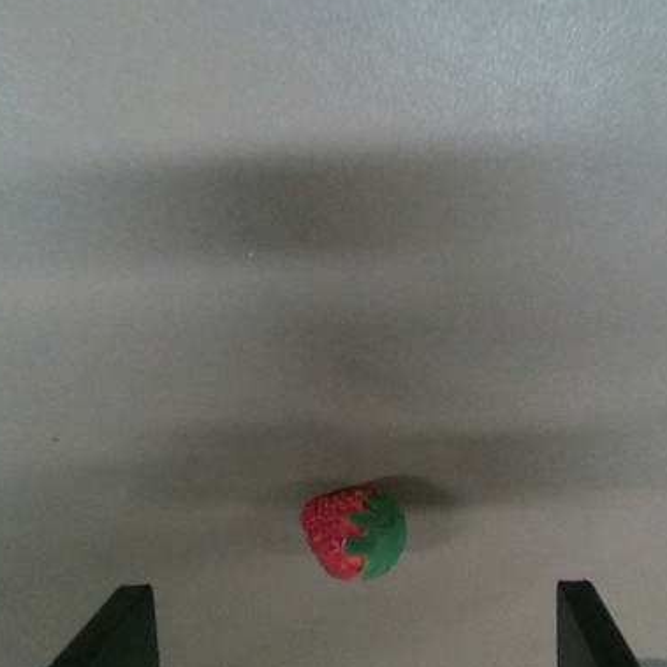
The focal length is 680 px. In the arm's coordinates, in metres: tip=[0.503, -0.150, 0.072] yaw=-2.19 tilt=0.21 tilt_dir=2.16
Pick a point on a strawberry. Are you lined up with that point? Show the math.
Strawberry: at (352, 523)
Where the gripper would land: (385, 444)
Gap right in the image ≈ -0.010 m
Gap up in the image ≈ -0.021 m
Image right, in the arm's axes = (cos(yaw), sin(yaw)) = (cos(-2.19), sin(-2.19)) = (-0.580, -0.814)
Image up, in the arm's axes = (-sin(yaw), cos(yaw)) = (0.814, -0.580)
Move = gap right × image right + gap up × image up = -0.010 × (-0.580, -0.814) + (-0.021) × (0.814, -0.580) = (-0.011, 0.020) m
Goal = tip + move = (0.503, -0.150) + (-0.011, 0.020) = (0.492, -0.130) m
Length of the move = √((-0.011)² + 0.020²) = 0.023 m
Lined up (within 0.02 m)? 0.023 ≥ 0.02, so no
